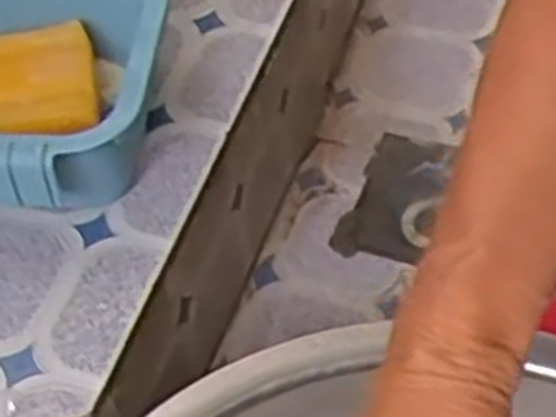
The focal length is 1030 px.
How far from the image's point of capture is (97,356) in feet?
1.380

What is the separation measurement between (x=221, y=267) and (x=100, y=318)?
11.0cm

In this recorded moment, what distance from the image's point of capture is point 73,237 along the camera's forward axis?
46.6 centimetres

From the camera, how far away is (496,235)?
332 millimetres

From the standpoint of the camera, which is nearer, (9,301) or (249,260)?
(9,301)

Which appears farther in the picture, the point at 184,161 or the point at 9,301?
the point at 184,161

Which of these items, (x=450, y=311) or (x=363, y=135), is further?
(x=363, y=135)

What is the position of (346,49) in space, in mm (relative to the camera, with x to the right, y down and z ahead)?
(46, -106, 696)

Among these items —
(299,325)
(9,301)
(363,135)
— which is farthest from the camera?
(363,135)

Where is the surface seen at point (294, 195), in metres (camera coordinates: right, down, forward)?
(0.010, -0.008, 0.620)

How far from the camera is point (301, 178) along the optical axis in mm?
628

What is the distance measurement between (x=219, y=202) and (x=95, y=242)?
0.240 ft

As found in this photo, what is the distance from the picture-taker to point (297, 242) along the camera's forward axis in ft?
1.962

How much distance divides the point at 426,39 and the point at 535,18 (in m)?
0.361

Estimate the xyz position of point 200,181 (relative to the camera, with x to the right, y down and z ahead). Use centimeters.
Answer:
(-3.6, -1.3, 48.2)

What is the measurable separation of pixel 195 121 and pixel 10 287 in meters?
0.125

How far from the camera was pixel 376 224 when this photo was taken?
1.985 feet

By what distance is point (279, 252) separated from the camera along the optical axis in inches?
23.42

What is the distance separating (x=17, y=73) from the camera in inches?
19.40

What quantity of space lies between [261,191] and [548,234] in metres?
0.256

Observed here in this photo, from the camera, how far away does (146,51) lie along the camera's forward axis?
1.508ft

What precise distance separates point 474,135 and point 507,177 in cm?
2.0

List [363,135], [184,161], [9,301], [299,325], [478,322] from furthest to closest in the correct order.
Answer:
[363,135], [299,325], [184,161], [9,301], [478,322]
